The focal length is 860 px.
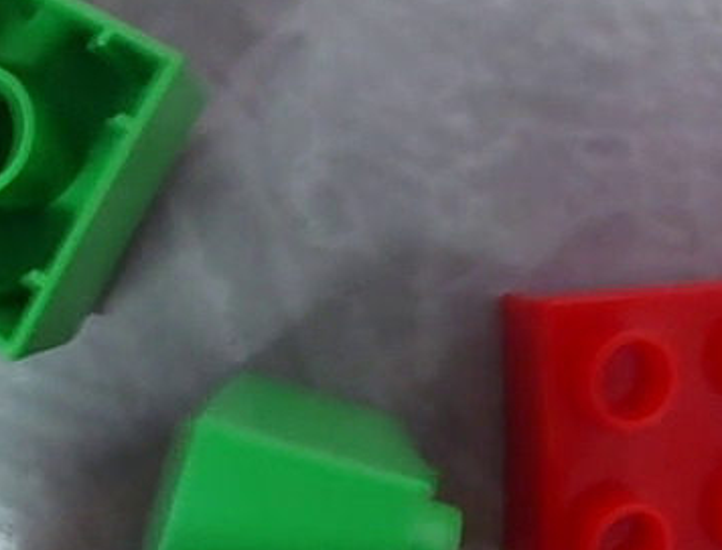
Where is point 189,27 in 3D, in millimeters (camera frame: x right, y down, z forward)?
(-19, -28, 95)

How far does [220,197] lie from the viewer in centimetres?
9.5

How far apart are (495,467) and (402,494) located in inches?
1.34

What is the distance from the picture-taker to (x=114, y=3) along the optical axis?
94 millimetres

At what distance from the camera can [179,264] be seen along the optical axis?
3.75 inches

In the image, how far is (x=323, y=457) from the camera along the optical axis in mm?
66

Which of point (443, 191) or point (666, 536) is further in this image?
point (443, 191)

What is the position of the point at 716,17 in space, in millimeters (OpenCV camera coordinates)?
(46, -31, 97)

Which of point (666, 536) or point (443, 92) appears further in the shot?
point (443, 92)

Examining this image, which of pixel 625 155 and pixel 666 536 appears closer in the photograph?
pixel 666 536

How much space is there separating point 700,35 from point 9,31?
0.265ft

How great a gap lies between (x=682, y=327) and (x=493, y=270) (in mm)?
26

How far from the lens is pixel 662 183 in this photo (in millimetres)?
97

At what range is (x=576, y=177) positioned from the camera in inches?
3.81

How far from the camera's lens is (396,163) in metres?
0.10

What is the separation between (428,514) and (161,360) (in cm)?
4.1

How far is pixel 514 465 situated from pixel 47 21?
0.221ft

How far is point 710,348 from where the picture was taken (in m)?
0.08

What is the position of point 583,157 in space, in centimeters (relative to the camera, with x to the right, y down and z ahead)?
(2.6, -1.3, 9.7)

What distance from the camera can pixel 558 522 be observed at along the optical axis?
7.8cm
